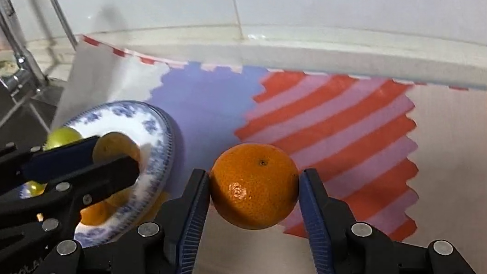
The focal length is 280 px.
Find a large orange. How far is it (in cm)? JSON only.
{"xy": [253, 186], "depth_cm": 11.3}
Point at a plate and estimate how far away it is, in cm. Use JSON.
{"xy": [153, 132], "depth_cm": 30.1}
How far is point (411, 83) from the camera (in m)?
0.286
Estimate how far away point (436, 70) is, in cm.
26.8
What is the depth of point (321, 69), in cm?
32.8
